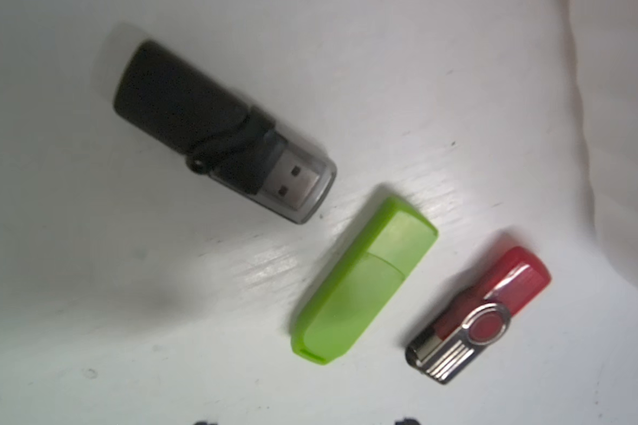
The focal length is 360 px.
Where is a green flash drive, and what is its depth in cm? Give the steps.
Location: (364, 279)
Endpoints: (303, 358), (417, 210)
Apparent size = √((417 − 303)² + (358 − 210)²) = 187 px
Real size ≈ 5.9 cm
Distance = focal length × real size ÷ apparent size = 360 × 5.9 ÷ 187 = 11.4 cm
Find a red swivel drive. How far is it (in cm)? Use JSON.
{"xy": [479, 315], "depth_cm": 12.3}
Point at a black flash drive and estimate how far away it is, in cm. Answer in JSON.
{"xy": [212, 128], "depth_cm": 8.6}
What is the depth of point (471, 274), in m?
0.13
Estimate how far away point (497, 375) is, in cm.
15.3
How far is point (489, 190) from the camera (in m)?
0.11
